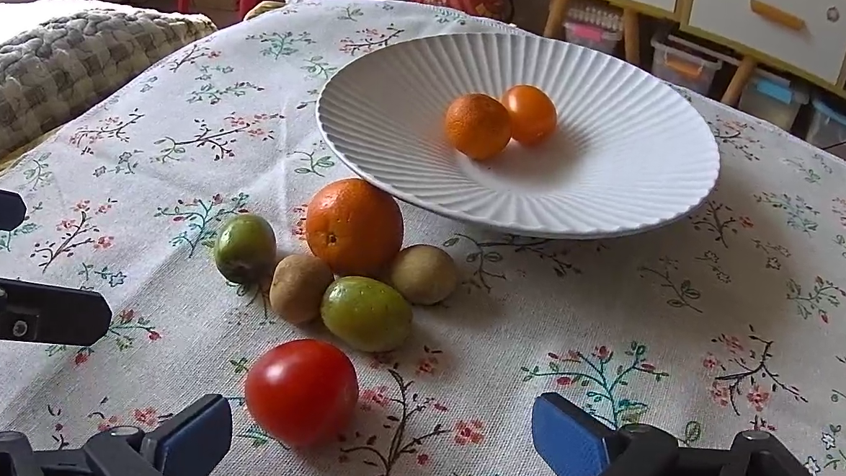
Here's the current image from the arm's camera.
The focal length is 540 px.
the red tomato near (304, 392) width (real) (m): 0.036
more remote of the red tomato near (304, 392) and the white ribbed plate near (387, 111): white ribbed plate
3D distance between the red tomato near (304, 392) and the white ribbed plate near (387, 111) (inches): 7.2
